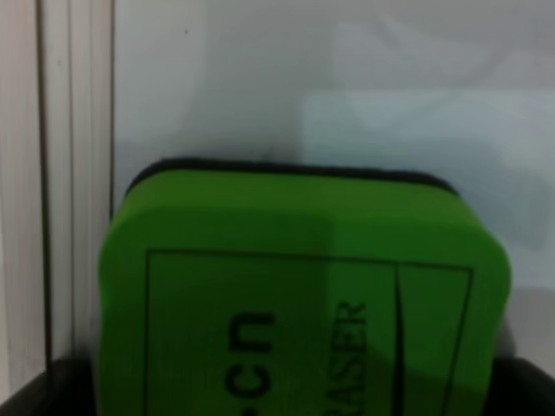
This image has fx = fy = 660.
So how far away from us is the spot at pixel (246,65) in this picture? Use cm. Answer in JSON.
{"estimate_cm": 10.7}
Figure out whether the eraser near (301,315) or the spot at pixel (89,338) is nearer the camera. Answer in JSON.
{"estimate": "eraser near (301,315)"}
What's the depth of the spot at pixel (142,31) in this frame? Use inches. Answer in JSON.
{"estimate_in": 4.1}
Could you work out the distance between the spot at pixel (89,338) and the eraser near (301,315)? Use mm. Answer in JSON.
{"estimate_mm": 49}
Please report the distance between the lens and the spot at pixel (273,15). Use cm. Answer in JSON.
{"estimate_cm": 10.4}
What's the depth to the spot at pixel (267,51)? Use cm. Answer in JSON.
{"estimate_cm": 10.6}
